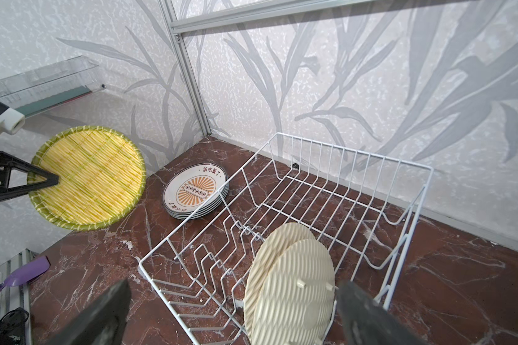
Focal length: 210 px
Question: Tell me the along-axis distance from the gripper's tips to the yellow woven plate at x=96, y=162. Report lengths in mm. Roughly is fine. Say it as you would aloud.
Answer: Two hundred eighty-six millimetres

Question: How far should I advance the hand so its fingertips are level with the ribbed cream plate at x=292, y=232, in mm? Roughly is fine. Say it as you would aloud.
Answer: One hundred seventy-three millimetres

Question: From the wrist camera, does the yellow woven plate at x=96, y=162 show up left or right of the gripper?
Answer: Left

